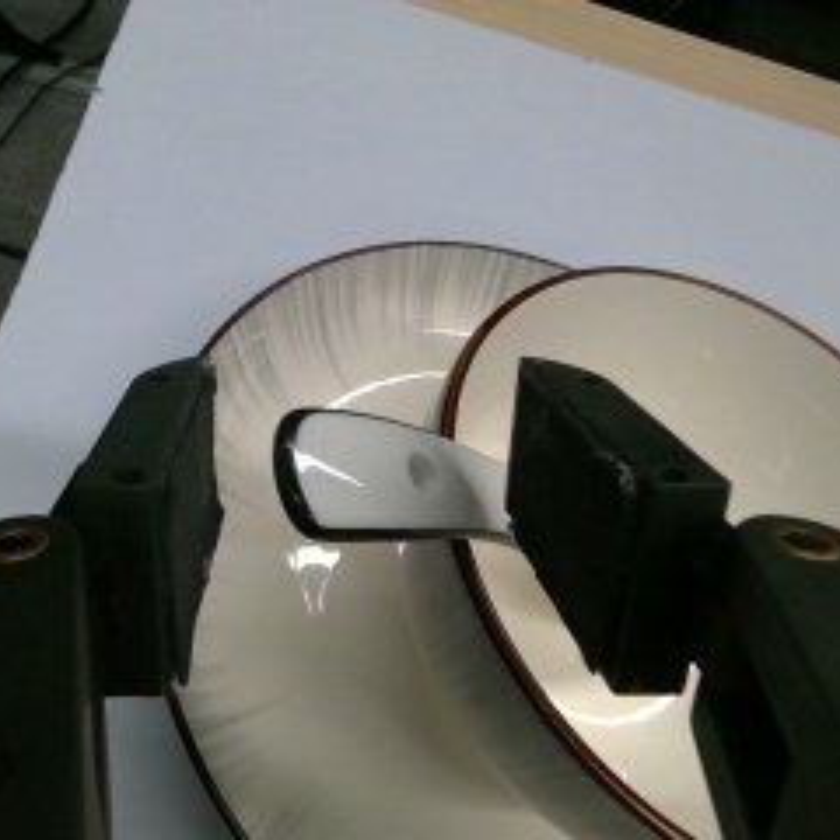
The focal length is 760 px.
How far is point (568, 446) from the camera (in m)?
0.09
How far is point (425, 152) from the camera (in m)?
0.28
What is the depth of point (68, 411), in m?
0.19
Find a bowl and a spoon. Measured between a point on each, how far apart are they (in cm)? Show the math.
Bowl: at (761, 474), depth ≈ 16.9 cm
Spoon: at (379, 477), depth ≈ 10.7 cm
Gap across the image ≈ 9.1 cm
Depth gap = 16.9 - 10.7 = 6.2 cm
Distance = sqrt(gap across the image^2 + depth gap^2) = sqrt(9.1^2 + 6.2^2) = 11.0 cm
